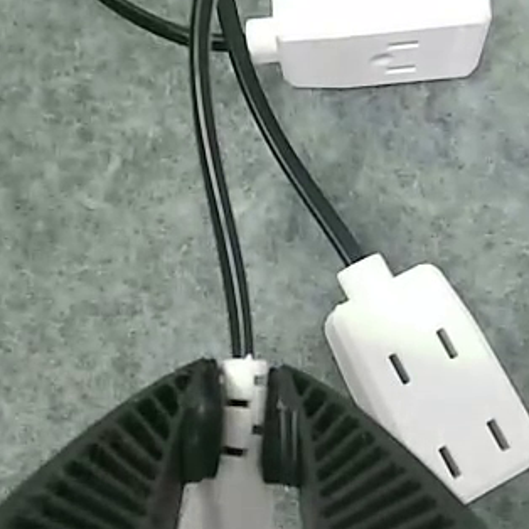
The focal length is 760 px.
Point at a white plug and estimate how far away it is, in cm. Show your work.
Position in the image: (420, 366)
Opposite edges: (358, 263), (489, 489)
Size in the image = sqrt((489 - 358)^2 + (489 - 263)^2) = 261 px
Actual size: about 5.6 cm
Depth = focal length * actual size / size in the image = 760 * 5.6 / 261 = 16.3 cm
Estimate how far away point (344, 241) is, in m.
0.18
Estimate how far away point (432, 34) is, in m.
0.18
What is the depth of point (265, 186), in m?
0.19
